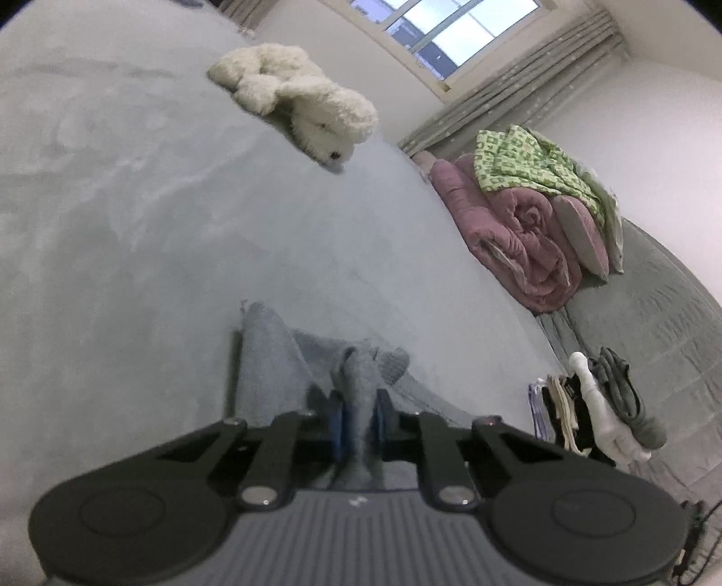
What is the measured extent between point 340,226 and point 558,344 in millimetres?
976

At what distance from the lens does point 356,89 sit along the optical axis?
1926 millimetres

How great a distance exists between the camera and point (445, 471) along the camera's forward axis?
0.069 meters

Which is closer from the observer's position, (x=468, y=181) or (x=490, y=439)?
(x=490, y=439)

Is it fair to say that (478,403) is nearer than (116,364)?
No

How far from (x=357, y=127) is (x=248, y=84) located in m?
0.166

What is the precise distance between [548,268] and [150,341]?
3.793ft

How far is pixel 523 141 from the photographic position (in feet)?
3.339

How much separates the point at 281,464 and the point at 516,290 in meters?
1.113

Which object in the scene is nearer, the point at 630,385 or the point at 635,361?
the point at 630,385

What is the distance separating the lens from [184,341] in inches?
5.51

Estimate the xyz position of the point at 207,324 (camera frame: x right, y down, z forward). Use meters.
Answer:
(-0.074, 0.004, 0.155)

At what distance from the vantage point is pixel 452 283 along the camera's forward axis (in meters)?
0.549

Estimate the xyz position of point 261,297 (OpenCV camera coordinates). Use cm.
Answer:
(-5.8, -1.2, 19.7)

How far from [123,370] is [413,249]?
446mm

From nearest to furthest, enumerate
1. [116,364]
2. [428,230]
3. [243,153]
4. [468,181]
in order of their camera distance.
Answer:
[116,364], [243,153], [428,230], [468,181]

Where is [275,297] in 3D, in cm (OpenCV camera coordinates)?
(-5.1, -1.2, 20.7)

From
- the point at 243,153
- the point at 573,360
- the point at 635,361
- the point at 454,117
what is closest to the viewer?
the point at 243,153

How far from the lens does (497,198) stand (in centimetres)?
92.7

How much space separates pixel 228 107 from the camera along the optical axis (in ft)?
1.103

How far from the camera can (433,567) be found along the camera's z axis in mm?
41

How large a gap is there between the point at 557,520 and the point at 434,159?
7.655 ft

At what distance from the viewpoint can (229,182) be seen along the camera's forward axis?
0.244 metres
